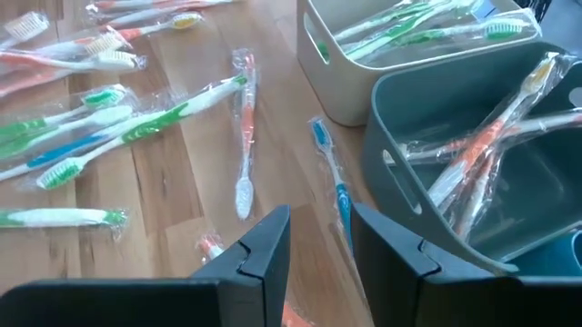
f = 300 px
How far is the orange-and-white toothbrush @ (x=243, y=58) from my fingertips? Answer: 25.4 centimeters.
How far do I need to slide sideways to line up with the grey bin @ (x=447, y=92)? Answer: Right 12.1 centimeters.
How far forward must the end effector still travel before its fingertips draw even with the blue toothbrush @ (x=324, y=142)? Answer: 15.3 centimeters.
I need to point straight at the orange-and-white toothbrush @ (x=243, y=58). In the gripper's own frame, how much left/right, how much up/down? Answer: Left 6.8 centimeters and up 5.1 centimeters.
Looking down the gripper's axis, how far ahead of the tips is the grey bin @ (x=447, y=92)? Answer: 16.8 centimeters.
